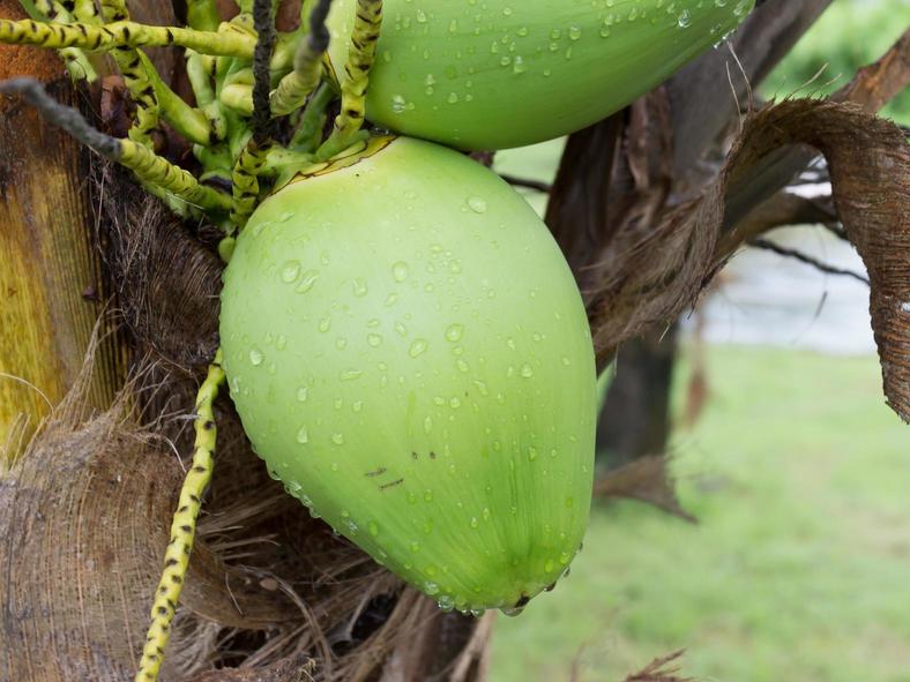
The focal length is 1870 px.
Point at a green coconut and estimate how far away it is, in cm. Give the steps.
Location: (417, 369)
Edge pixels: (326, 172), (522, 600)
Apparent size = sqrt((522 - 326)^2 + (600 - 172)^2) = 471 px
Actual size: about 21.7 cm
Depth = focal length * actual size / apparent size = 1870 * 21.7 / 471 = 86.2 cm
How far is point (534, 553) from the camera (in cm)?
88.7
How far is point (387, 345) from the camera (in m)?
0.837
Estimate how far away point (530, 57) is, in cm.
88.0
